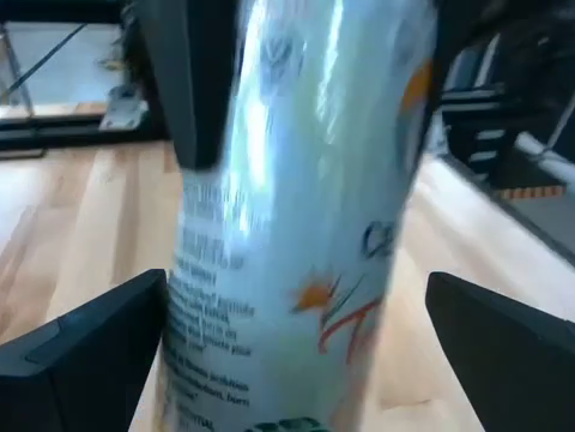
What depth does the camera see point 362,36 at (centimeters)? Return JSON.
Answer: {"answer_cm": 7.5}
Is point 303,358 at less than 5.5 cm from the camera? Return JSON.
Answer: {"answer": false}
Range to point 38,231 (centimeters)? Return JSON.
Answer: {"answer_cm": 36.4}
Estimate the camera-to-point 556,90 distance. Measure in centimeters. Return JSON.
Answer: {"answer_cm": 67.1}
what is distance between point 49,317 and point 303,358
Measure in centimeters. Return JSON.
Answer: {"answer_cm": 27.6}
